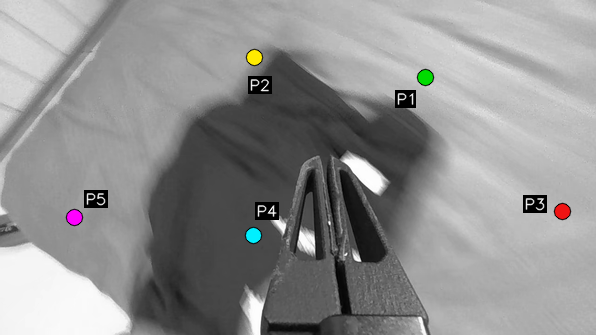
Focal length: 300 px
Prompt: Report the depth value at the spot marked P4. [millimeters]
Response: approximately 305 millimeters

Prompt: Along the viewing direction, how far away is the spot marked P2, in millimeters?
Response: approximately 388 millimeters

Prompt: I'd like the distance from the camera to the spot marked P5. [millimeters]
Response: approximately 366 millimeters

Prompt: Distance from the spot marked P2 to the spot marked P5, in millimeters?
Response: approximately 302 millimeters

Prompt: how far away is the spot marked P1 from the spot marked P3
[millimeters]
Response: approximately 212 millimeters

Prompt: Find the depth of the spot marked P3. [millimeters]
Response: approximately 321 millimeters

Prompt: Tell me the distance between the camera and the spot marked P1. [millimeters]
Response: approximately 372 millimeters

